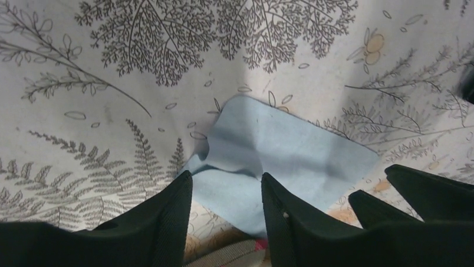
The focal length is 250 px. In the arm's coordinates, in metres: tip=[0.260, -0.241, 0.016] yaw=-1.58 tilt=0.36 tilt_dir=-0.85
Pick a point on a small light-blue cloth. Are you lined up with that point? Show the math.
Small light-blue cloth: at (262, 141)
Going straight down, the gripper lands at: (224, 168)
Error right in the image ≈ 0.024 m
Error up in the image ≈ 0.014 m
Image right, in the arm's axes = (cos(yaw), sin(yaw)) = (cos(-1.58), sin(-1.58)) = (-0.009, -1.000)
Image up, in the arm's axes = (-sin(yaw), cos(yaw)) = (1.000, -0.009)
Move = error right * image right + error up * image up = 0.024 * (-0.009, -1.000) + 0.014 * (1.000, -0.009) = (0.014, -0.024) m
Goal = tip + move = (0.260, -0.241) + (0.014, -0.024) = (0.274, -0.265) m
Distance to move = sqrt(0.014^2 + (-0.024)^2) = 0.028 m
Lined up (within 0.02 m)? 0.028 >= 0.02, so no
